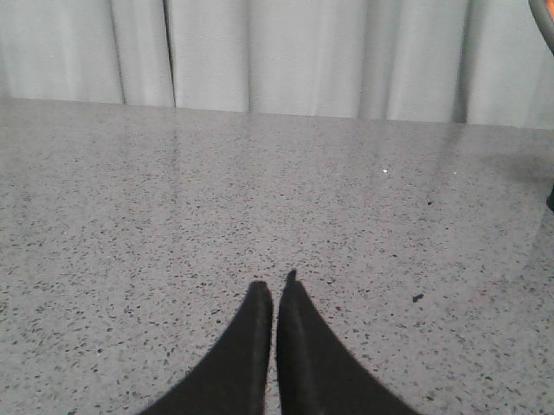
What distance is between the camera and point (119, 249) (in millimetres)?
284

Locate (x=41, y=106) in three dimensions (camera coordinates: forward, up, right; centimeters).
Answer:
(58.6, 11.4, -32.0)

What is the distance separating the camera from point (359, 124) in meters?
0.589

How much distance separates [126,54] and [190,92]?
0.099 meters

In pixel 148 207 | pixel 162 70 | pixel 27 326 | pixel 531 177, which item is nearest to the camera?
pixel 27 326

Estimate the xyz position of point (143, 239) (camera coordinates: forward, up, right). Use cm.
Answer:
(29.7, -3.4, -9.3)

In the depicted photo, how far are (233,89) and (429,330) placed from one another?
456mm

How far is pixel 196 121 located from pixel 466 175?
1.087 ft

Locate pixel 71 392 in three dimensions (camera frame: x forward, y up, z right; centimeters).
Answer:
(18.4, -8.7, -8.8)

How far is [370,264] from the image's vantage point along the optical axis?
0.919 ft

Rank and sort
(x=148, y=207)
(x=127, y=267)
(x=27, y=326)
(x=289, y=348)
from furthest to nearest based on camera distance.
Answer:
(x=148, y=207) > (x=127, y=267) > (x=27, y=326) > (x=289, y=348)

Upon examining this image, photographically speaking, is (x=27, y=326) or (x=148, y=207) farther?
(x=148, y=207)

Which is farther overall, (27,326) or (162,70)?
(162,70)

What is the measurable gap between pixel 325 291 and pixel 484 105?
0.482 metres

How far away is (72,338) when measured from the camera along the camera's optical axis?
0.213 metres

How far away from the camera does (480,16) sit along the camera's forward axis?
575 millimetres

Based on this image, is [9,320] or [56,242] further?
[56,242]

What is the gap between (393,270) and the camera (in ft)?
0.906

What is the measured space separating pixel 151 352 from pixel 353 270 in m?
0.132

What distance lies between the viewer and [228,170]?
1.370 ft

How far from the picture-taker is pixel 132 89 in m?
0.614

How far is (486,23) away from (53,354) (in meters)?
0.609

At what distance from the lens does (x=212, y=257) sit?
0.281m
